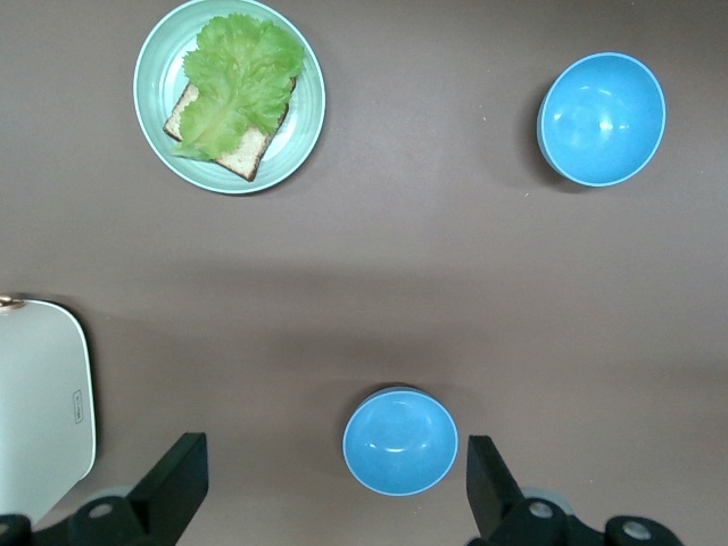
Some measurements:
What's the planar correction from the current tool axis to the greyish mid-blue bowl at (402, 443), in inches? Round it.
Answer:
2 inches right; 7 inches down
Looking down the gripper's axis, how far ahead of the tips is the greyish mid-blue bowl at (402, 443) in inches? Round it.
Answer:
15 inches
